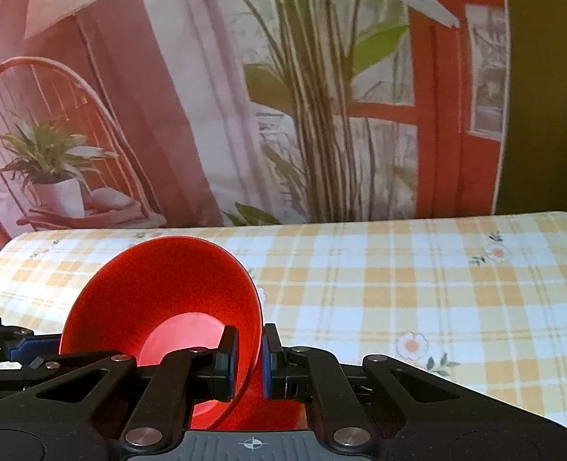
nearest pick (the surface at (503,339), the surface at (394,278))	the surface at (503,339)
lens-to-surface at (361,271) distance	34.0cm
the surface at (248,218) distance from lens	52.5cm
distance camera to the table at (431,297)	29.7cm
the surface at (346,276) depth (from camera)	33.9cm
